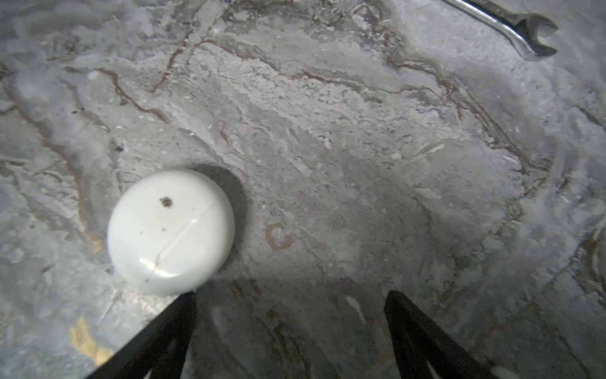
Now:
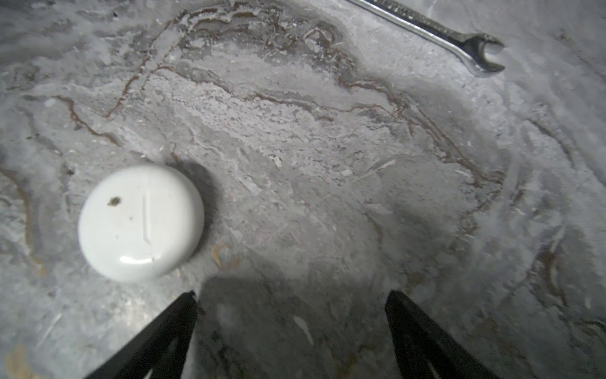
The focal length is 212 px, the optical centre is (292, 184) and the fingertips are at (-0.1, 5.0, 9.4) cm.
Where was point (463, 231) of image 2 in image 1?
[510, 217]
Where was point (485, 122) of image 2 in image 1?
[534, 107]
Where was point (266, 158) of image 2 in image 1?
[315, 139]
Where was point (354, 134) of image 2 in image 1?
[403, 117]
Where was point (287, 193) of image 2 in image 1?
[337, 175]
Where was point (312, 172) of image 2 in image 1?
[361, 154]
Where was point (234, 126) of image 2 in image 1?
[282, 105]
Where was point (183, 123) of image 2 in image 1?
[231, 101]
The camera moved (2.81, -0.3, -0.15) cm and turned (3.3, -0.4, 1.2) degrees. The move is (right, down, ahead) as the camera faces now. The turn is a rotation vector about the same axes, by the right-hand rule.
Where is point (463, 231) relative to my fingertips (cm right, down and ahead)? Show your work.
Same point in image 1: (510, 217)
Lens distortion: small
Without the rotation = (510, 217) rotated by (-3.3, 0.4, -1.2) degrees = (516, 225)
Disparity in x = 516 - 463 = 53 px
Pixels from centre = 516 - 292 = 224 px
Depth = (focal length × move right - pixels from centre × move ahead) / disparity = (212 × 2.81 - 224 × (-0.15)) / 53 = (595.72 - (-33.6)) / 53 = 629.32 / 53 = 11.9 cm
Right of the camera ≈ 9.7 cm
Down from the camera ≈ 2.5 cm
Offset = (right, down, depth) - fingertips = (9.7, 2.5, 11.9) - (-0.1, 5.0, 9.4) = (9.8, -2.5, 2.5) cm
Between the fingers? no
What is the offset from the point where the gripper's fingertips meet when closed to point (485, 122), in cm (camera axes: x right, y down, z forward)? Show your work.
Same point in image 1: (534, 107)
Lens distortion: small
Without the rotation = (534, 107) rotated by (-3.3, 0.4, -1.2) degrees = (531, 115)
Disparity in x = 531 - 485 = 46 px
Pixels from centre = 531 - 292 = 239 px
Depth = (focal length × move right - pixels from centre × move ahead) / disparity = (212 × 2.81 - 239 × (-0.15)) / 46 = (595.72 - (-35.85)) / 46 = 631.57 / 46 = 13.7 cm
Right of the camera ≈ 12.6 cm
Down from the camera ≈ -3.8 cm
Offset = (right, down, depth) - fingertips = (12.6, -3.8, 13.7) - (-0.1, 5.0, 9.4) = (12.7, -8.8, 4.3) cm
Between the fingers? no
